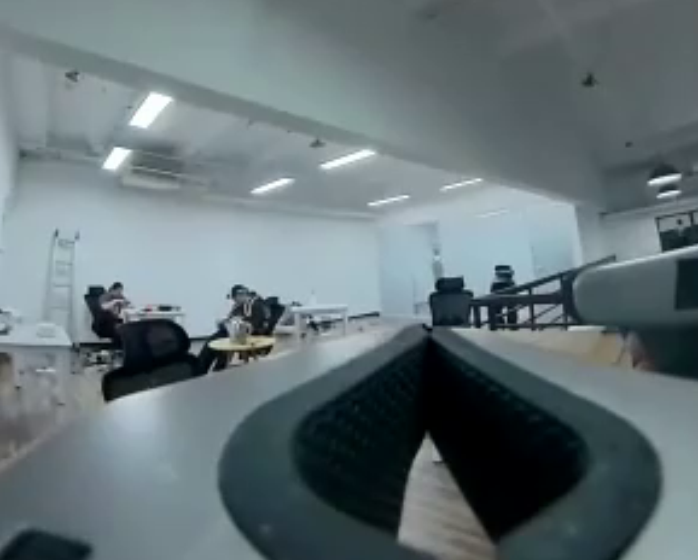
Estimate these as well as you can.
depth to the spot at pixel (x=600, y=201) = 448 cm.
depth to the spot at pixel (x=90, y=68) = 127 cm.
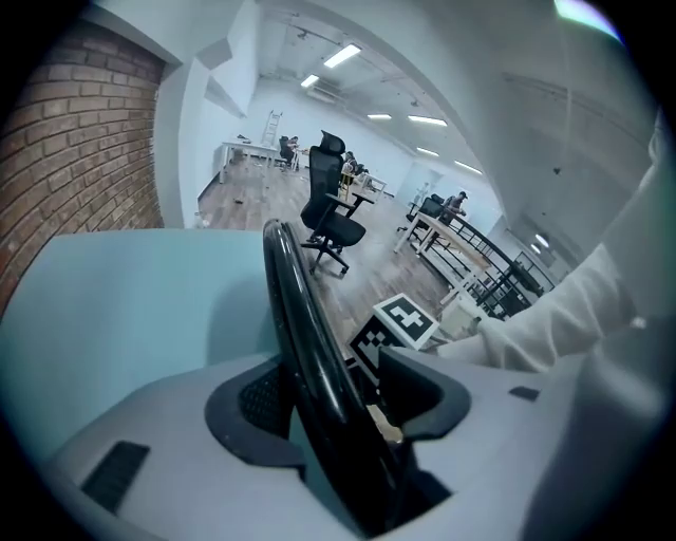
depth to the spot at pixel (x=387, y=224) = 378 cm.
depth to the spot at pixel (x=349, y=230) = 142 cm.
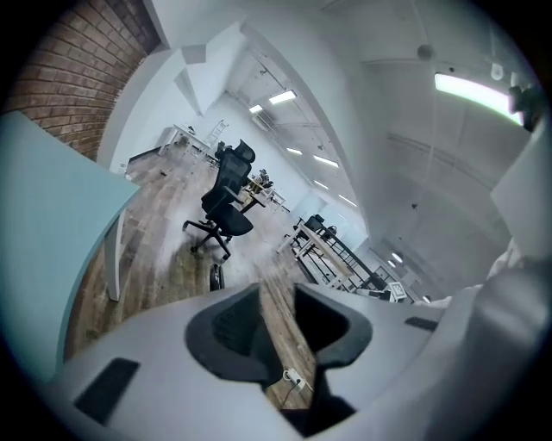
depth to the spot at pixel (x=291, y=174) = 579 cm.
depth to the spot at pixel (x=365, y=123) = 164 cm.
